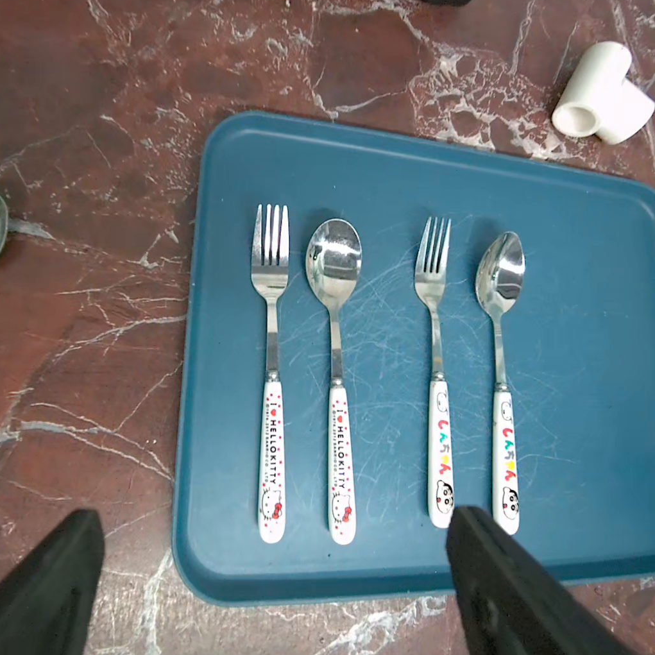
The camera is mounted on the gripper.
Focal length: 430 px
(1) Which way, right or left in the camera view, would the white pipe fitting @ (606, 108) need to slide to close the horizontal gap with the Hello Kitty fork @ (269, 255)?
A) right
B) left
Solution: B
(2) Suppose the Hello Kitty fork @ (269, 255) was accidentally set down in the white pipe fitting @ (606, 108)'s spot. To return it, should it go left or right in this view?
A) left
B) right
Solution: A
